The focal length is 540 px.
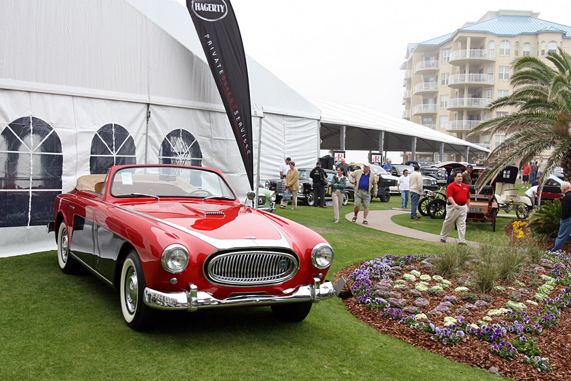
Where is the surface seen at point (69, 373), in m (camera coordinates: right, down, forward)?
(-1.67, 1.42, 4.21)

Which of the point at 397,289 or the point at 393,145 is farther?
the point at 393,145

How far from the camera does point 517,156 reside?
50.1 ft

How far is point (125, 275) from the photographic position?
17.5 feet

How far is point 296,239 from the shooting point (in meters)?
5.36

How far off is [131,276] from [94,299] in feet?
4.44

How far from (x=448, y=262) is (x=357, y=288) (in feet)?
6.01

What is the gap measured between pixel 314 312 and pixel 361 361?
1.47 meters

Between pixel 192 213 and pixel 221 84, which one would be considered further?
pixel 221 84

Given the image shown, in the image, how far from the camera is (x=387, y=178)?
86.5 feet

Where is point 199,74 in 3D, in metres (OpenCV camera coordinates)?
(-1.90, -2.56, 12.09)

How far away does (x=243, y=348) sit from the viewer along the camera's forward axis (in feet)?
16.1

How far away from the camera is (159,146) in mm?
11398

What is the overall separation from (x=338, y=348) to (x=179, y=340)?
1500mm

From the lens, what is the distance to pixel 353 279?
787 cm

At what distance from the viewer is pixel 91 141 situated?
33.8ft

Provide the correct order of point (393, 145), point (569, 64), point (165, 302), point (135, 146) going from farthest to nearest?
point (393, 145) → point (569, 64) → point (135, 146) → point (165, 302)

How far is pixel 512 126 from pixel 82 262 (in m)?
13.3

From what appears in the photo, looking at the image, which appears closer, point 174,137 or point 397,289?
point 397,289

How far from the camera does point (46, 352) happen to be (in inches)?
182

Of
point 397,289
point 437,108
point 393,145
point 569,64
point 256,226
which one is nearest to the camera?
point 256,226

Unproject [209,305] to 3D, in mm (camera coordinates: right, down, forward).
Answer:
(-657, 988, 4679)

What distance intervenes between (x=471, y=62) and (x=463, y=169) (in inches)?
2051
